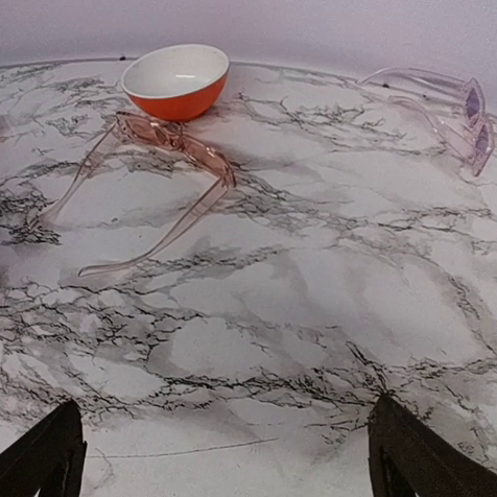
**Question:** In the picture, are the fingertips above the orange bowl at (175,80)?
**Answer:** No.

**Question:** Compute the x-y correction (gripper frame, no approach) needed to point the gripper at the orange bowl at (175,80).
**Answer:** It's 0.053 m to the left and 0.088 m up in the gripper's frame.

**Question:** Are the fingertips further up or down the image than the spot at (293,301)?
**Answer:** The fingertips are further down in the image.

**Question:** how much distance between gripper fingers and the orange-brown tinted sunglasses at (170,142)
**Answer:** I'd put it at 0.317 m.

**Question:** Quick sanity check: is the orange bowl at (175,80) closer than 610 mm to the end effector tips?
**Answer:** yes

